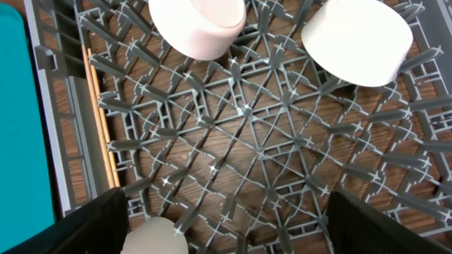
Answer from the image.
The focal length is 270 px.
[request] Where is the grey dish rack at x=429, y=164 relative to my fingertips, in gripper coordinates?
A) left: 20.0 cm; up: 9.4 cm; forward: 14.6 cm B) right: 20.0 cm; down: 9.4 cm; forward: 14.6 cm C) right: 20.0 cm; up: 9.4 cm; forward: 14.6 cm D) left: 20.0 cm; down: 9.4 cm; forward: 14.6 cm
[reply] B
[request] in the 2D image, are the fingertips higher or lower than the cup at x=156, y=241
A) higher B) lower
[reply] A
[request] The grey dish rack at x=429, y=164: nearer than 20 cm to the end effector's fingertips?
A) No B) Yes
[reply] A
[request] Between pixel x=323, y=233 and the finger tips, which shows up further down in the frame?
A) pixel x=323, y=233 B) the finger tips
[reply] A
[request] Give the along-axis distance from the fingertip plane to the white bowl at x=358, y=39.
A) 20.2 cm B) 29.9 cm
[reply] A
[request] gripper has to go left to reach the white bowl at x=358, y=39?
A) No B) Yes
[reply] A
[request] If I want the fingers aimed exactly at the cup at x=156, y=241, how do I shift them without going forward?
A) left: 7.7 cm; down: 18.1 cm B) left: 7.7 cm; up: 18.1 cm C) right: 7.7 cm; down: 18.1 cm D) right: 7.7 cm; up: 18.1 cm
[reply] A
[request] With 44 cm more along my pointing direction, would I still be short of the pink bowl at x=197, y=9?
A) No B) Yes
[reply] A
